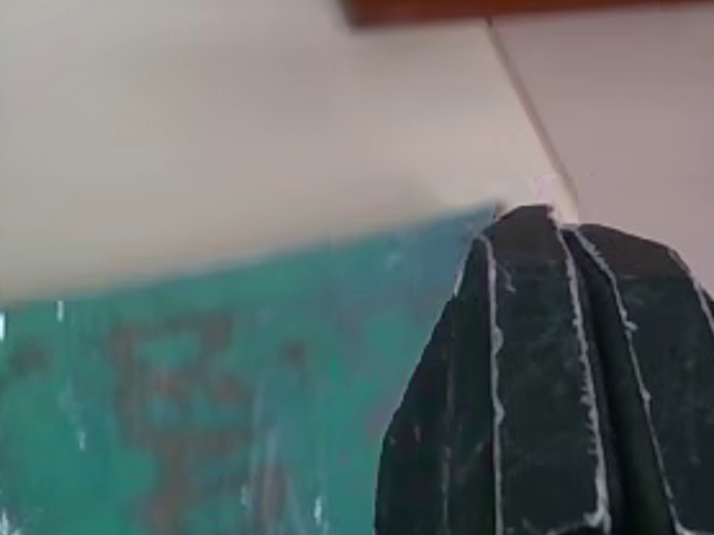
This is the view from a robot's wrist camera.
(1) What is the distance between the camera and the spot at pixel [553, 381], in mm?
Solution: 67
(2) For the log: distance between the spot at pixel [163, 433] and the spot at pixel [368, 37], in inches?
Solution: 6.8
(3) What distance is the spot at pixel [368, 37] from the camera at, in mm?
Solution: 366
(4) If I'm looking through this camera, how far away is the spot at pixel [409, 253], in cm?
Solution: 30.4
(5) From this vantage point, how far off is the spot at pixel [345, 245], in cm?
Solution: 29.8
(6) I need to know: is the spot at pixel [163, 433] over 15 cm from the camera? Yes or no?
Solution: Yes.
